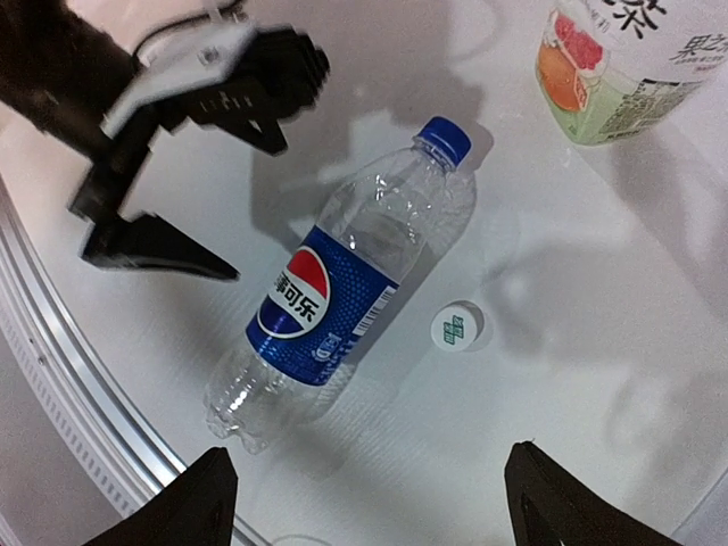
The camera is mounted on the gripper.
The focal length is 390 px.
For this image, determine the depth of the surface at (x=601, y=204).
0.231 m
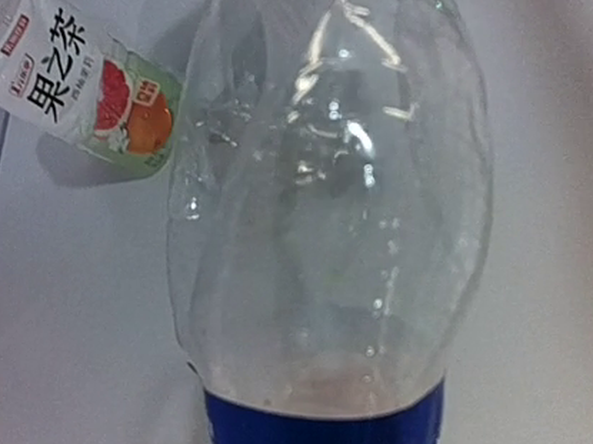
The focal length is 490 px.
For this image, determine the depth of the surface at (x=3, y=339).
0.428 m
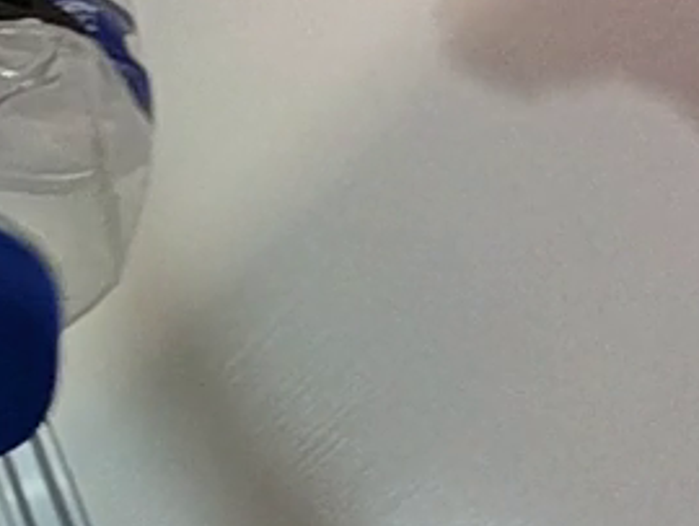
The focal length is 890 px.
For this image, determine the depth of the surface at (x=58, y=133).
0.160 m
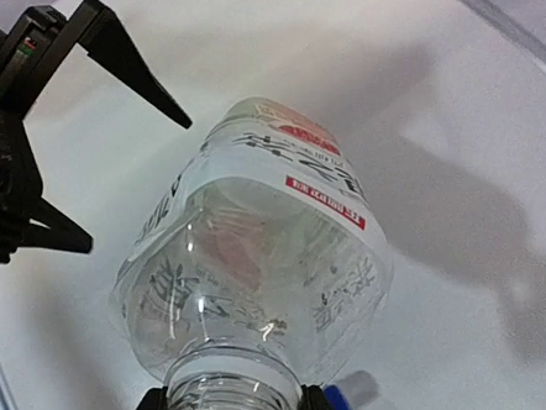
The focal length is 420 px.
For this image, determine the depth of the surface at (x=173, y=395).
0.086 m
